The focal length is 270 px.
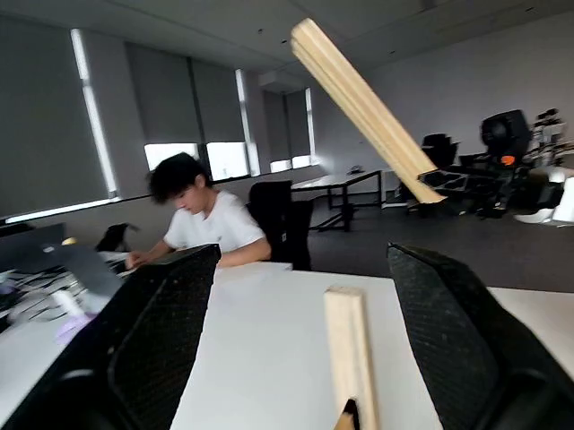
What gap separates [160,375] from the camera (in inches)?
2.39

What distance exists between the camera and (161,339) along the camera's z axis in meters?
0.061

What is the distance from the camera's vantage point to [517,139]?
0.317 m

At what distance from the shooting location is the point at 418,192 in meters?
0.352

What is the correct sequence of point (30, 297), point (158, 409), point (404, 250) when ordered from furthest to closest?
point (30, 297), point (404, 250), point (158, 409)

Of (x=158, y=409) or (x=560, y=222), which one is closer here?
(x=158, y=409)

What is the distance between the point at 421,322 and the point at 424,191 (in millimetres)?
312

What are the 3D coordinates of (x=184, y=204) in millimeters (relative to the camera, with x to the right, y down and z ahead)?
(-407, -101, 1003)

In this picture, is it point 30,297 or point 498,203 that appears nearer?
point 498,203

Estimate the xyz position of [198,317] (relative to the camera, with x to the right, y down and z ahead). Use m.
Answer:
(-0.028, 0.025, 0.081)

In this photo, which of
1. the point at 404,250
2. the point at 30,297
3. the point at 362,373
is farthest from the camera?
the point at 30,297

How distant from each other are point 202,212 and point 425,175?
2.911ft

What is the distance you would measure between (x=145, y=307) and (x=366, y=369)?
0.246 meters

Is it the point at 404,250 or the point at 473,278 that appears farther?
the point at 404,250

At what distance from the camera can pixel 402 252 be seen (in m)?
0.088

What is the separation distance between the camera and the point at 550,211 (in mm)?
308

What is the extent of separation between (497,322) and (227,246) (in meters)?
1.019

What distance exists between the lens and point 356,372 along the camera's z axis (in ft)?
0.846

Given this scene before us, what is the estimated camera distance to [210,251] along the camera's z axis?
0.307 ft

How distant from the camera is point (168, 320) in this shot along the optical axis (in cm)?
6.4

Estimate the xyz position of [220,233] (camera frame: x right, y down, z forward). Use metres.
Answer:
(-0.284, 0.005, 1.035)

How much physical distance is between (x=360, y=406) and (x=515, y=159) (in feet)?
1.049

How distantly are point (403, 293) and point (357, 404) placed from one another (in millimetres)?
228
